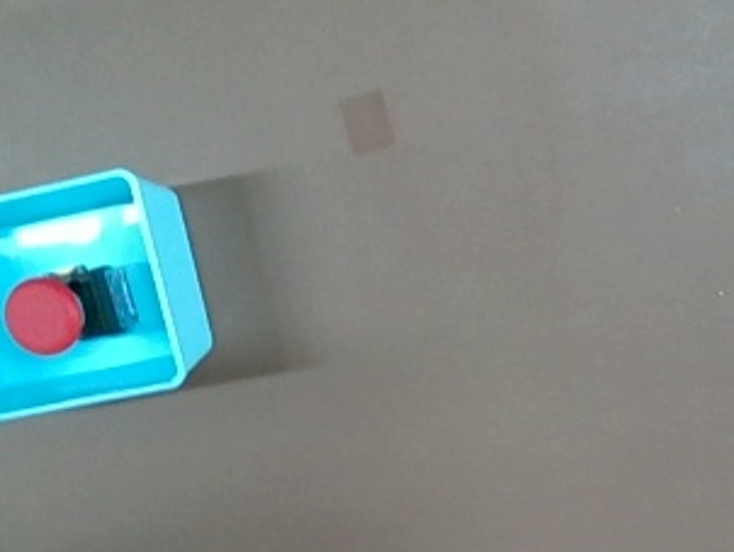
how far is it the surface at 698,154 to the surface at 577,258
around 8.3 centimetres

How far does the camera sit from the surface at 698,154?
around 49.1 centimetres

depth from camera for the surface at 156,8
around 53.2 centimetres

Find the distance between the surface at 465,81 and the camera.
around 50.8 centimetres

From where this photo was taken, how far away is the surface at 368,480?
around 53.4 centimetres

Say the depth of the surface at 30,35.
around 54.5 centimetres

Q: distance between the surface at 156,8 and the surface at 368,480?
around 28.0 centimetres

Estimate the camera's range to the surface at 484,489.
around 52.4 centimetres

